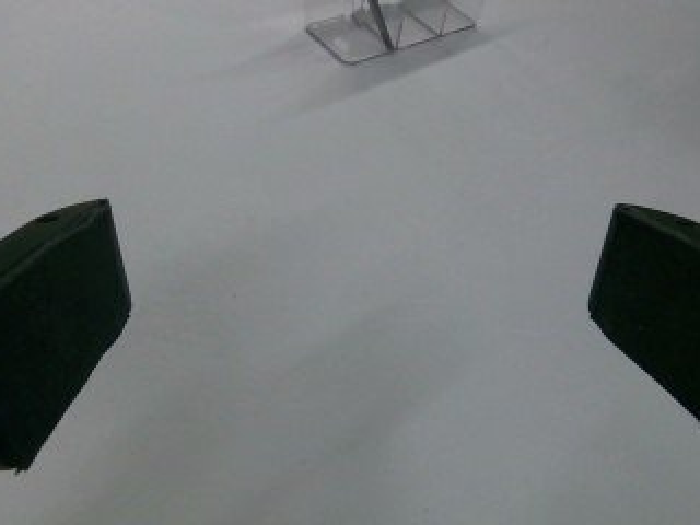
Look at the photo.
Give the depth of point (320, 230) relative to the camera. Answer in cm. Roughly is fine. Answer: I'd say 24 centimeters.
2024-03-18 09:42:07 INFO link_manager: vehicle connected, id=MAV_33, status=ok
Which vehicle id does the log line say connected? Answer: MAV_33
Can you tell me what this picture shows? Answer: It shows a robot gripper's two open fingers over a plain pale surface, with part of a clear plastic divided container at the top edge.
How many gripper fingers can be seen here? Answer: Two fingers.
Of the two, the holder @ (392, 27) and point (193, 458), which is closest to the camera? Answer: Should be point (193, 458).
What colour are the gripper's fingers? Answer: The gripper's fingers are black.
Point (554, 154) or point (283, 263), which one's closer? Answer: Point (283, 263) is in front.
